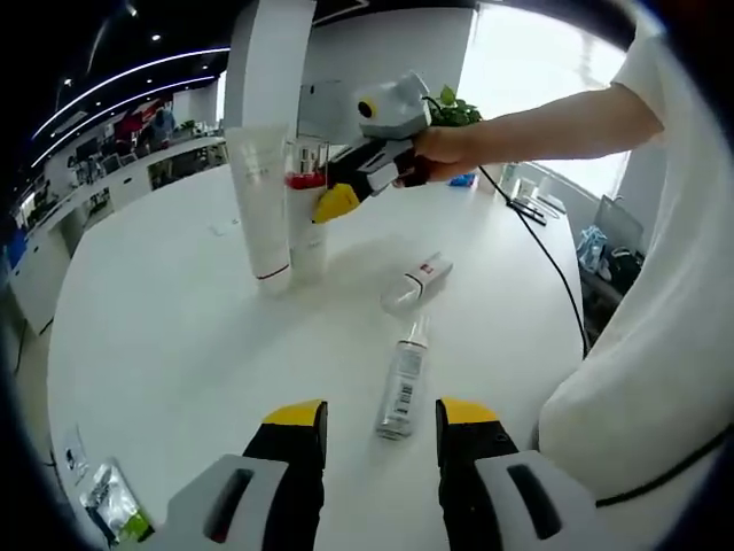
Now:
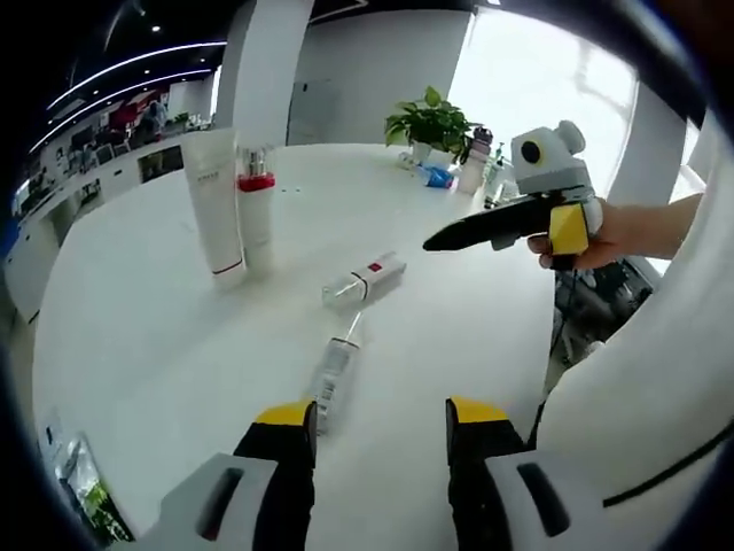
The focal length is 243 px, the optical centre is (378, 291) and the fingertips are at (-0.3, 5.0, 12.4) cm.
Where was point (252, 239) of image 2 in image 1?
[304, 241]
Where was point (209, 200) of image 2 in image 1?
[256, 199]
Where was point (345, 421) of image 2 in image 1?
[420, 424]
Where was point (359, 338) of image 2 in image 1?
[425, 339]
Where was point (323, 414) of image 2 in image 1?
[404, 418]
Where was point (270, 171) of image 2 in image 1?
[321, 169]
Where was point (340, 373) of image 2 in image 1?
[415, 375]
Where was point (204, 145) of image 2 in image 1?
[250, 140]
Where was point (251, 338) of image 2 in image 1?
[309, 345]
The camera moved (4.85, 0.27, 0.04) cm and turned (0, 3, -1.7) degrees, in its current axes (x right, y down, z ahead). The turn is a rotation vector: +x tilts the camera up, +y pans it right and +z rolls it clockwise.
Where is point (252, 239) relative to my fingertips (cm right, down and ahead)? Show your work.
In image 1: (304, 241)
Lens distortion: too large to triangulate
Depth ≈ 24.4 cm
Right of the camera ≈ -14.1 cm
Down from the camera ≈ -5.9 cm
From the fingertips = (right, down, depth) - fingertips = (-14.1, -5.9, 24.4) - (-0.3, 5.0, 12.4) = (-13.8, -10.9, 12.0) cm
Between the fingers? no
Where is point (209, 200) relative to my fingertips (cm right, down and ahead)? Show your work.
In image 1: (256, 199)
Lens distortion: too large to triangulate
Depth ≈ 18.1 cm
Right of the camera ≈ -16.3 cm
Down from the camera ≈ -8.8 cm
From the fingertips = (right, down, depth) - fingertips = (-16.3, -8.8, 18.1) - (-0.3, 5.0, 12.4) = (-16.0, -13.8, 5.7) cm
Between the fingers? no
